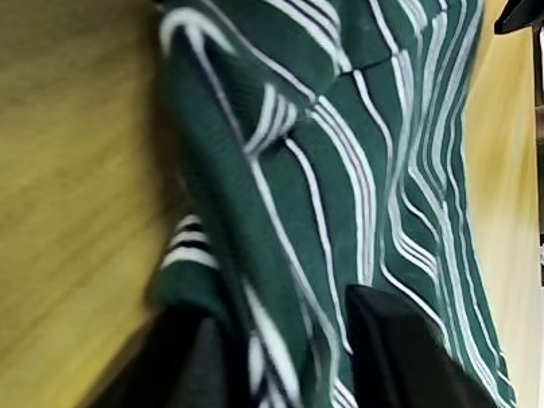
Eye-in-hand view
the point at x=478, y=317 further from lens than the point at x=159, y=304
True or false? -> True
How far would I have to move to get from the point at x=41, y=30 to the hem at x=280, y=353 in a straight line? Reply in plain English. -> About 6.9 cm, straight-line.
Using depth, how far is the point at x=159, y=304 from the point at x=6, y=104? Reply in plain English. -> roughly 4.1 cm
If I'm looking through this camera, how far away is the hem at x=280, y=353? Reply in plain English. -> 7.6 cm.
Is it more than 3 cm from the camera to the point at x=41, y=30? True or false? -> True
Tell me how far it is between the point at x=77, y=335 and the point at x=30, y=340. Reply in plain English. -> It's about 0.7 cm.
